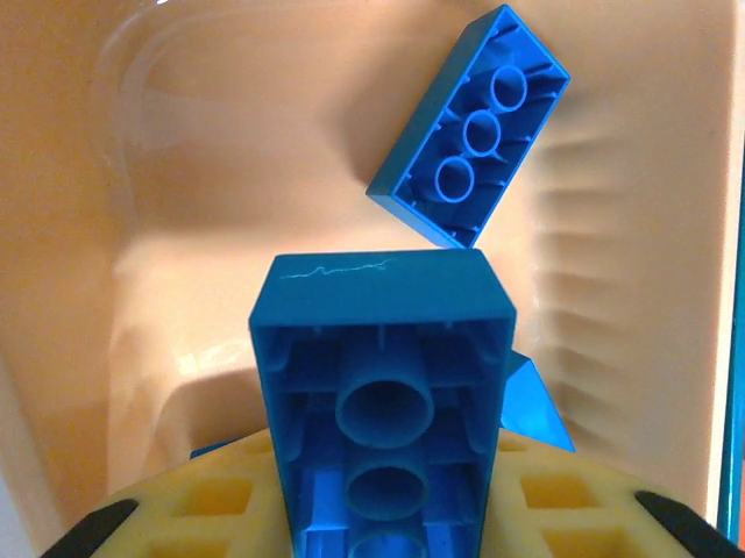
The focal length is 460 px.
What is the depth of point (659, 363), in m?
0.138
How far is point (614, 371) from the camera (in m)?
0.154
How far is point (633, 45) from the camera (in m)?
0.117
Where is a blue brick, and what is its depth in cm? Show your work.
Pixel: (469, 134)
Opposite edges: (424, 96), (523, 156)
Span in pixels = sqrt((523 - 424)^2 + (156 - 96)^2) = 116 px
Actual span ≈ 3.4 cm
Depth = focal length * actual span / span in pixels = 460 * 3.4 / 116 = 13.5 cm
